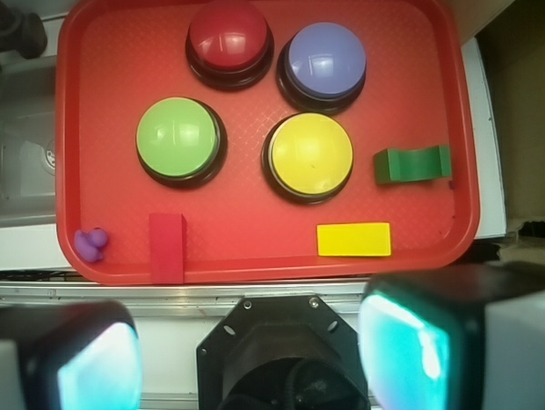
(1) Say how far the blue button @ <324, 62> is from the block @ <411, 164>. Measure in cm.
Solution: 12.4
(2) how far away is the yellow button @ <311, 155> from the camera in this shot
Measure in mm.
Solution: 268
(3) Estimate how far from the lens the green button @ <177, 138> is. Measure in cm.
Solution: 26.3
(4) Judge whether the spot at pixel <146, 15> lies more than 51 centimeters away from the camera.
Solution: No.
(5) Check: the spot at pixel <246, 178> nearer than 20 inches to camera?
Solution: Yes.
